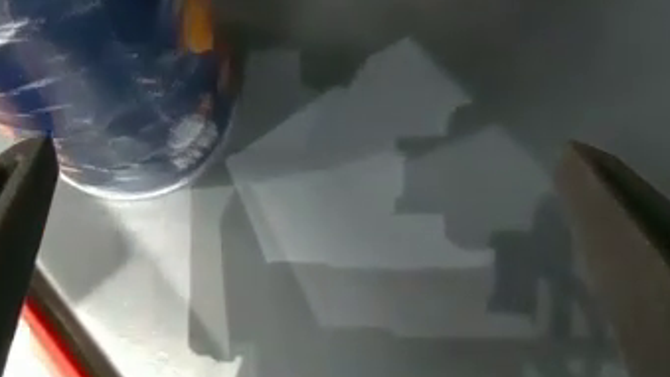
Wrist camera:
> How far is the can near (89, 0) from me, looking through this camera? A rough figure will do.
around 4 in
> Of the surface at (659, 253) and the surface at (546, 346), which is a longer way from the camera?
the surface at (546, 346)
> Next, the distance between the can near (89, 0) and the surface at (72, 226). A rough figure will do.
around 5 in
